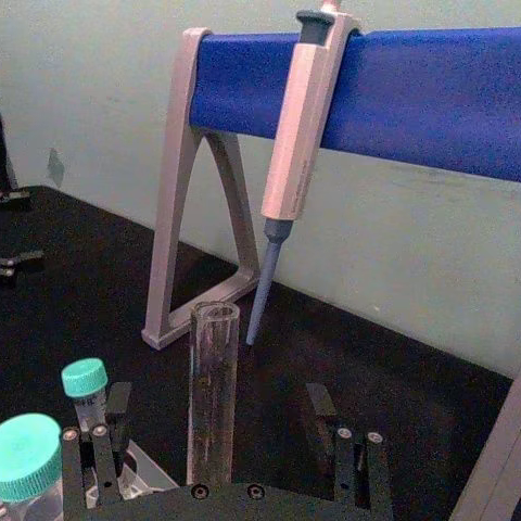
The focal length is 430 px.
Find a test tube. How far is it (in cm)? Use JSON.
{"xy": [215, 319], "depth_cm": 13.3}
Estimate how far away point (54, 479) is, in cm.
17.6
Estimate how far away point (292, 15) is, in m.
0.379
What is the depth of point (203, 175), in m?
0.538
